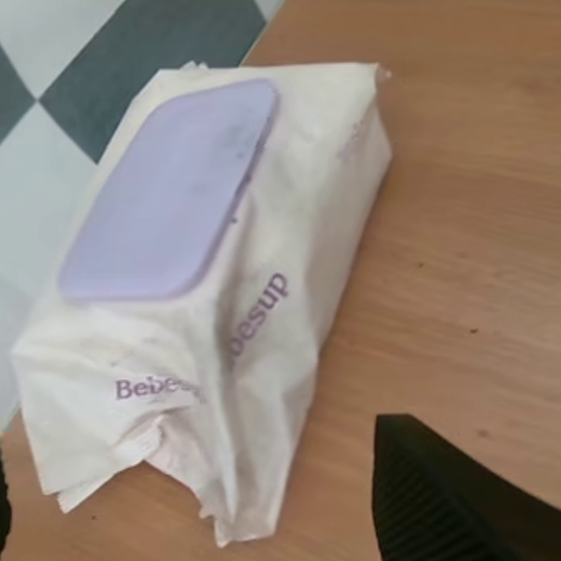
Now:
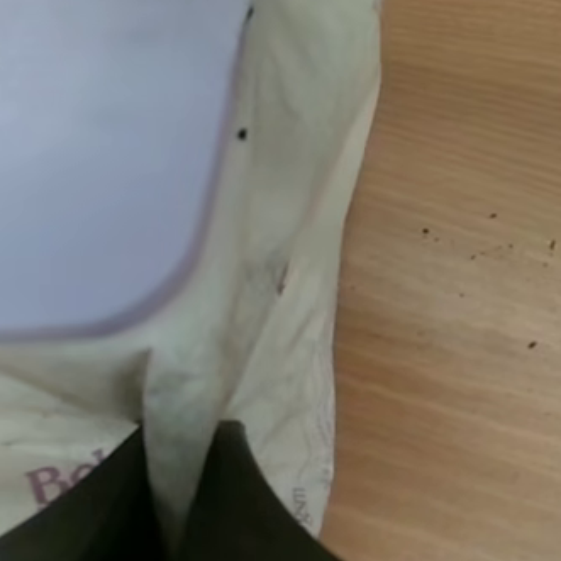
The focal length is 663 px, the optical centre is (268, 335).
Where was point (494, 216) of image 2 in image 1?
[463, 255]
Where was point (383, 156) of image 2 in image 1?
[400, 220]
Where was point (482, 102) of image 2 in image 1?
[468, 185]
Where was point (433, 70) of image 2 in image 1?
[440, 165]
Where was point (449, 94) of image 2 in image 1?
[448, 180]
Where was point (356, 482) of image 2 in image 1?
[357, 402]
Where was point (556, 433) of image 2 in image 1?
[477, 380]
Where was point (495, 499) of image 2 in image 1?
[434, 414]
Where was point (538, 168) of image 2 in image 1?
[496, 225]
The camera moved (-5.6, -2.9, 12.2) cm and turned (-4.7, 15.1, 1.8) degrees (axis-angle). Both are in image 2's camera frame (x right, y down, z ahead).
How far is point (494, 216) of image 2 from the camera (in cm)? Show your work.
In image 1: (463, 255)
Lens distortion: small
Corrected for the turn = (463, 255) rotated by (4.7, -15.1, -1.8) degrees = (281, 200)
Shift in x = 281 - 494 = -213 px
Pixels from centre = 281 - 268 = 13 px
Depth = (focal length · move right - pixels from centre · move ahead) / shift = (663 · (-5.6) - 13 · 12.2) / (-213) = (-3712.8 - 158.6) / (-213) = -3871.4 / (-213) = 18.2 cm
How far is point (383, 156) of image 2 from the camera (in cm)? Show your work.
In image 1: (400, 220)
Lens distortion: small
Corrected for the turn = (400, 220) rotated by (4.7, -15.1, -1.8) degrees = (220, 164)
Shift in x = 220 - 383 = -163 px
Pixels from centre = 220 - 268 = -48 px
Depth = (focal length · move right - pixels from centre · move ahead) / shift = (663 · (-5.6) - (-48) · 12.2) / (-163) = (-3712.8 - (-585.6)) / (-163) = -3127.2 / (-163) = 19.2 cm
